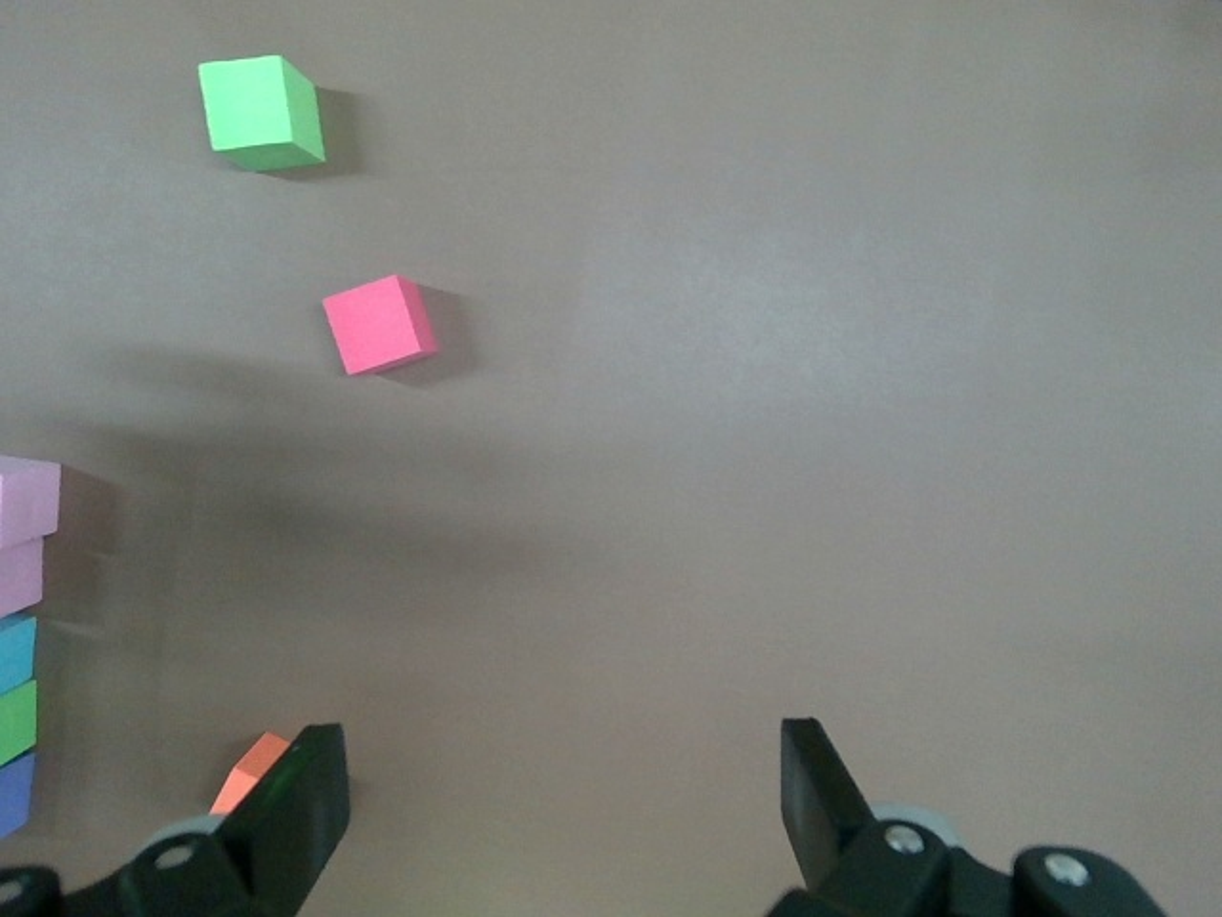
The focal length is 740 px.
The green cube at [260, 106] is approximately 8.2 cm in width.
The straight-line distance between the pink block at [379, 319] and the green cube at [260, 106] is 17.5 cm.
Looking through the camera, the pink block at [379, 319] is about 55.4 cm away.
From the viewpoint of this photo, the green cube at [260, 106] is 53.5 cm away.
